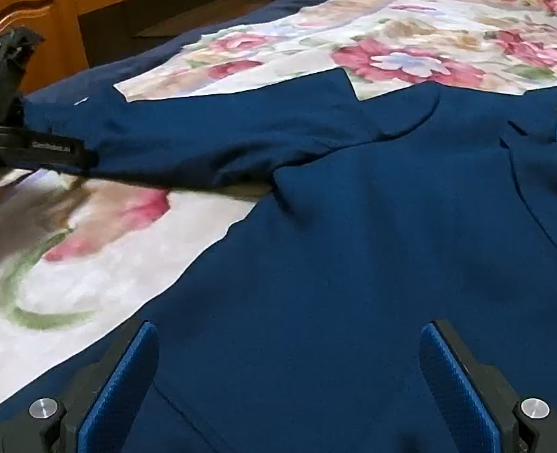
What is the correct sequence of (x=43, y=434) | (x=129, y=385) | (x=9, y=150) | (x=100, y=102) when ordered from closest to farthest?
(x=43, y=434), (x=129, y=385), (x=9, y=150), (x=100, y=102)

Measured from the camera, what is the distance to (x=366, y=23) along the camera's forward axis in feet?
1.50

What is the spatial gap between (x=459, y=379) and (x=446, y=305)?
6.8 cm

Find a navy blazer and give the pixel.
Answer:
(413,243)

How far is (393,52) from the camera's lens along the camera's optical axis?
0.37 m

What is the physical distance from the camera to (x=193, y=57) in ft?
1.24

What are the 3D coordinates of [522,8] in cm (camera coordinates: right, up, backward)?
(49.4, 43.9, -64.6)

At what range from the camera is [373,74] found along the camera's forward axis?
0.33 metres

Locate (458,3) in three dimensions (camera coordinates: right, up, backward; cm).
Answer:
(32.4, 40.2, -61.8)

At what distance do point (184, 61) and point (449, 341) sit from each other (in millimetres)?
364

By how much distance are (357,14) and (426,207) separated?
1.391ft

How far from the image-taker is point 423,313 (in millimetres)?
140

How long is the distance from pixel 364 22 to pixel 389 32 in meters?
0.05

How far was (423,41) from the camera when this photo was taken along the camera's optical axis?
40.8cm

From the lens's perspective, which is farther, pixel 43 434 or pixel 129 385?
pixel 129 385

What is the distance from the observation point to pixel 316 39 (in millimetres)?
404

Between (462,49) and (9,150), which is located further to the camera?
(462,49)

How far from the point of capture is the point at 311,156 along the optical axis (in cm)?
20.6
